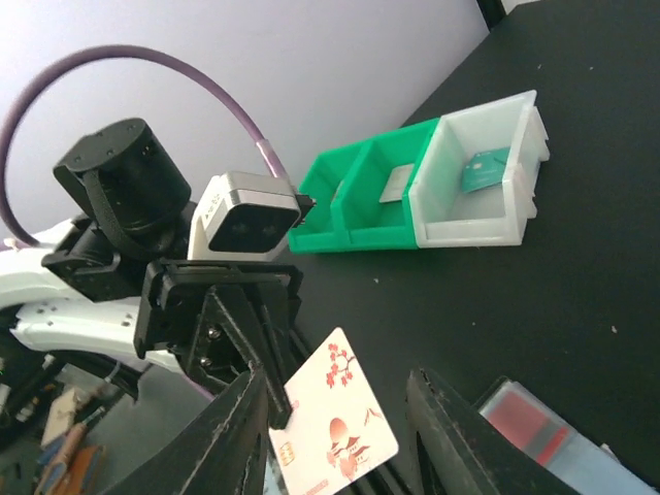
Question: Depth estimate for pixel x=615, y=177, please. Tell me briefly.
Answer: I'd say 41.2cm.

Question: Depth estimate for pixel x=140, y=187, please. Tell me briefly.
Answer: Pixel x=140, y=187 sits about 25.7cm away.

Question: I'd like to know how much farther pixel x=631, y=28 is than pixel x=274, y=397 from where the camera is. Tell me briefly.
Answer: by 33.6cm

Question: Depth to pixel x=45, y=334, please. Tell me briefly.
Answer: 44.8cm.

